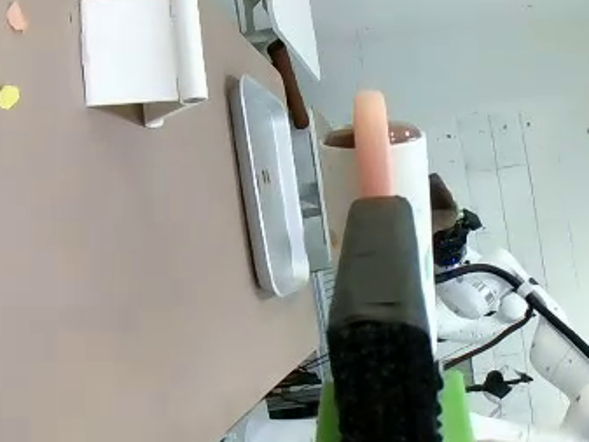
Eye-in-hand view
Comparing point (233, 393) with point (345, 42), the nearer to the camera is point (233, 393).
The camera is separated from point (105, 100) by 54.3 cm.
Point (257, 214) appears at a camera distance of 95.8 cm.
